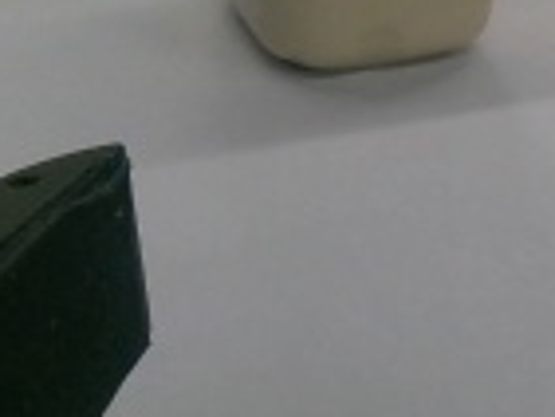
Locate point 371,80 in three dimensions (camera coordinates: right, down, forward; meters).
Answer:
(0.031, -0.042, 0.280)

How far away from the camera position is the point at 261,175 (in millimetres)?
243

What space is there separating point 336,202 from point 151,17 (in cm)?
11.8

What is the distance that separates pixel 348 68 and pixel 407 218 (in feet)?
0.229

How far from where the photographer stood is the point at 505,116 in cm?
26.4

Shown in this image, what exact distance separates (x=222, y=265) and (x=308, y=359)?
0.119 ft

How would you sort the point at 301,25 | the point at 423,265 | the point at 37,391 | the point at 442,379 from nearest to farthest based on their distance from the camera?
the point at 37,391 < the point at 442,379 < the point at 423,265 < the point at 301,25

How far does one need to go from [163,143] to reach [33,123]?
0.124 feet

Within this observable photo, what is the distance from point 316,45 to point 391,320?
0.331ft

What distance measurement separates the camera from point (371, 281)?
21.1cm

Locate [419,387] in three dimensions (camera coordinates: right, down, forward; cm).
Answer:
(3.1, 3.9, 18.5)

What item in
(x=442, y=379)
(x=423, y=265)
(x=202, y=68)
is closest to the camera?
(x=442, y=379)

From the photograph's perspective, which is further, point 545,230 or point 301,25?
point 301,25

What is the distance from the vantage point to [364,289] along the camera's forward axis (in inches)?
8.21

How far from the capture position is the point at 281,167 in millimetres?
246

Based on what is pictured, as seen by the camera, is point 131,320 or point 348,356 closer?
point 131,320

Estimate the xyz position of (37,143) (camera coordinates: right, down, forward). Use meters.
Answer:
(-0.064, -0.018, 0.256)

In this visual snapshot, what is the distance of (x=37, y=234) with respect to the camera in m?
0.081

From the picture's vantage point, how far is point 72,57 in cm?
29.2

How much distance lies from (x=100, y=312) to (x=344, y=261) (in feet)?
0.428

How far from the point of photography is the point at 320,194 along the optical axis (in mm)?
236

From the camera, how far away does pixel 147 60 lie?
11.43 inches
